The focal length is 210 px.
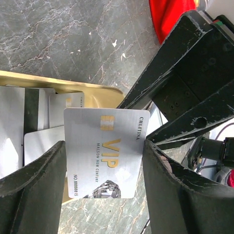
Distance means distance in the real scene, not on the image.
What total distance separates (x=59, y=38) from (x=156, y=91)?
105 millimetres

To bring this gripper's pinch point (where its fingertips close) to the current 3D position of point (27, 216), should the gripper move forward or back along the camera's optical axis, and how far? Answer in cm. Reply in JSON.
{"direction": "back", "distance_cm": 7.8}

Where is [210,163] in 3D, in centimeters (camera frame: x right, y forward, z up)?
(33.7, 77.8, -16.9)

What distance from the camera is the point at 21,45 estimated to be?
16.9 cm

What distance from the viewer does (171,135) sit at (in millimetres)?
161

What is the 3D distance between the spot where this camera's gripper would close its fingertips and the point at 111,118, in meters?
0.025

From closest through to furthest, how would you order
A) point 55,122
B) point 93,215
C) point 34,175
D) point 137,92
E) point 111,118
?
1. point 34,175
2. point 111,118
3. point 137,92
4. point 55,122
5. point 93,215

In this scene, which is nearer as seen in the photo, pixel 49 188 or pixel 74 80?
pixel 49 188

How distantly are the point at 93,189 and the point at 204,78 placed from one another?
0.121 m

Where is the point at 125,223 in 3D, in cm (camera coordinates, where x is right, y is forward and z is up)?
(1.5, 35.5, -18.1)

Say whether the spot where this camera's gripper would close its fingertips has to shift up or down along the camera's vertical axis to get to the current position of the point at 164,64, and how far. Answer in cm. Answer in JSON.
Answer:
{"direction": "up", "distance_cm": 5.8}

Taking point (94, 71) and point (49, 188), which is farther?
point (94, 71)

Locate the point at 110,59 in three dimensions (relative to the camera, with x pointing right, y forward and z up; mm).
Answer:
(-9, 266, 73)

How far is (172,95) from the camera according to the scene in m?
0.197

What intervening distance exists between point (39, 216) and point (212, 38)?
14.7cm

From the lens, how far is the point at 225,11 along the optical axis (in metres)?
0.144

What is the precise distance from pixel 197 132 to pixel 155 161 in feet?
0.254

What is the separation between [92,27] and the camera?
0.234 metres

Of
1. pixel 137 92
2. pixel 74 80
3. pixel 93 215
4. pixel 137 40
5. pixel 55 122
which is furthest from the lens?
pixel 137 40

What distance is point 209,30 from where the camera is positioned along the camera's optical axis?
140 mm

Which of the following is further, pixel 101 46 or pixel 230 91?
pixel 101 46

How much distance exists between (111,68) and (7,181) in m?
0.216

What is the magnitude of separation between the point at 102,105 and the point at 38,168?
16.1 cm

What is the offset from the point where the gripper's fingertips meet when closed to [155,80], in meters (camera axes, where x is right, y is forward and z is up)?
(0.039, 0.017, 0.048)

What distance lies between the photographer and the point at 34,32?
0.177 metres

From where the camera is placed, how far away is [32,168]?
0.299 feet

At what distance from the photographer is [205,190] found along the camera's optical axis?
6.5 cm
